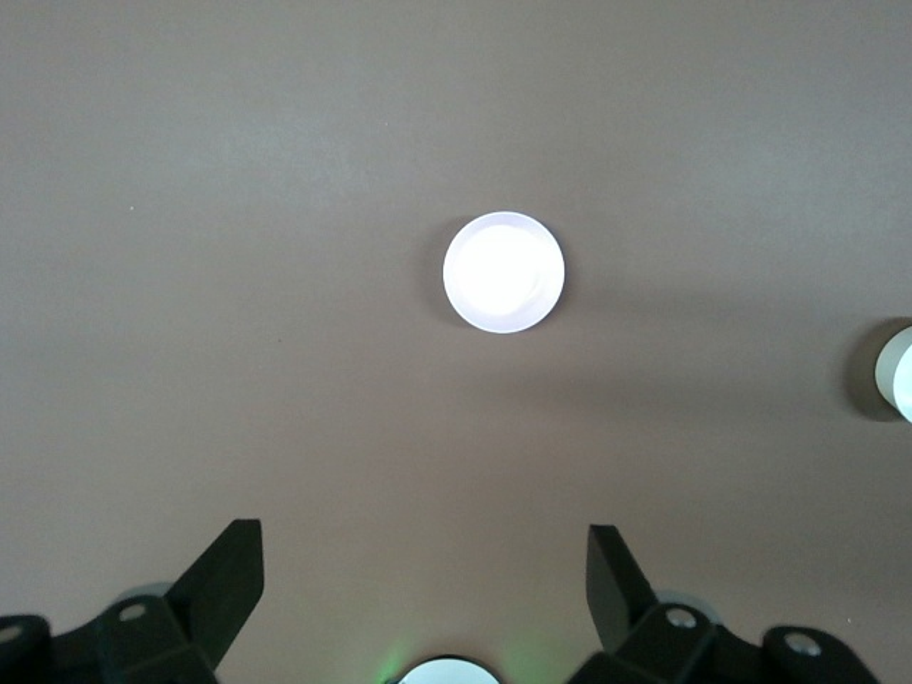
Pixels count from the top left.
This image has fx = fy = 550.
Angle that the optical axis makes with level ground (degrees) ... 78
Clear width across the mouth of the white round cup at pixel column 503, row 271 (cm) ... 11.3
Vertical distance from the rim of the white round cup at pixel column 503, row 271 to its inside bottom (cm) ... 2.1
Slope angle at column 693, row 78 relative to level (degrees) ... 0
